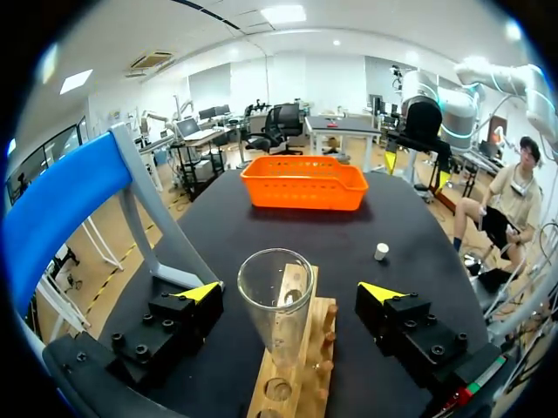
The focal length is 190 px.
> Which sits further from the lens, point 250,203 or point 253,334?
point 250,203
> Is distance camera to point 319,126 smaller than 87 centimeters?
no
> the camera and point 354,338 more than 30 centimeters apart?
no
> Which one is deeper in the image, point 342,72 or point 273,368?
point 342,72
> depth from camera for point 386,154
26.3 centimeters
> How far does point 342,72 sit from point 319,126?
371.2 centimeters
